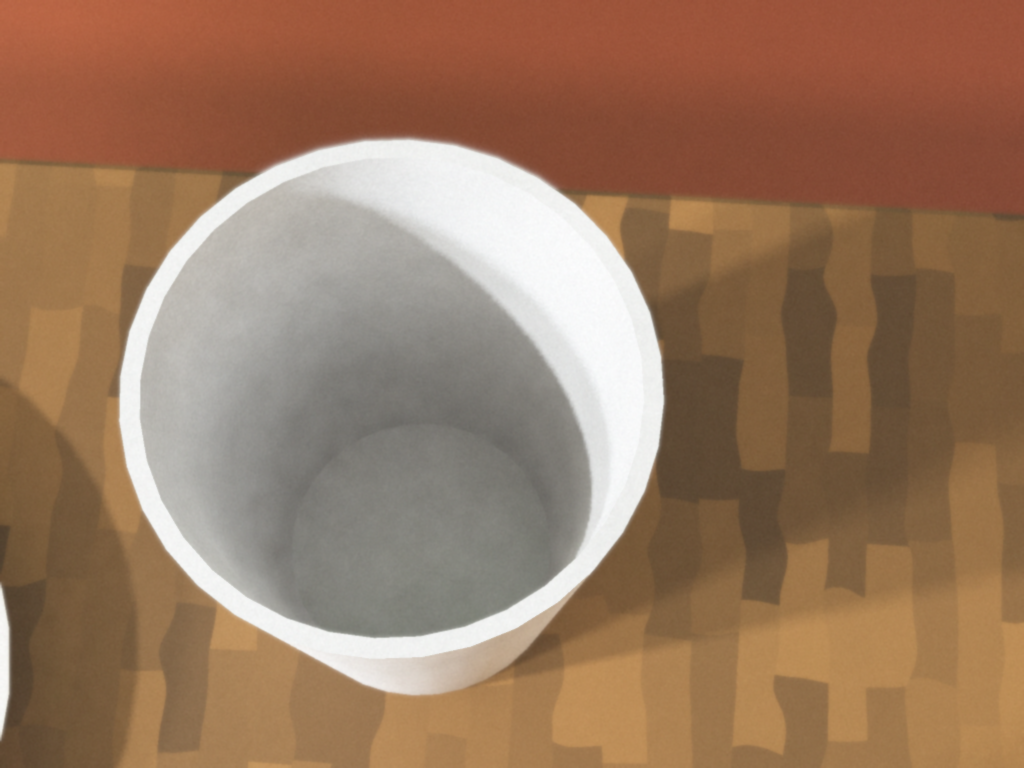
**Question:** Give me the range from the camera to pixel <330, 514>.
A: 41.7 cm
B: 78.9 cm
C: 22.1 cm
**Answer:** A

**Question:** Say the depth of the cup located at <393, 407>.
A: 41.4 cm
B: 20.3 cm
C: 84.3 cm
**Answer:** A

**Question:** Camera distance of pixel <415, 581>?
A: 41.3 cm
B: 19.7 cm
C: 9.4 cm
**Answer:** A

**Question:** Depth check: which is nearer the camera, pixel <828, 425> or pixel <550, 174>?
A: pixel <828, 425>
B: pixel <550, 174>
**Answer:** A

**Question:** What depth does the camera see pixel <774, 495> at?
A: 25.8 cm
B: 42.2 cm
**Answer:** B

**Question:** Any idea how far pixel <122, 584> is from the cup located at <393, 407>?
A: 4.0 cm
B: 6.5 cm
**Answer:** B

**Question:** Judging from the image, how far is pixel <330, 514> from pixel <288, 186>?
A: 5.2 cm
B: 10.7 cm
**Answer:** B

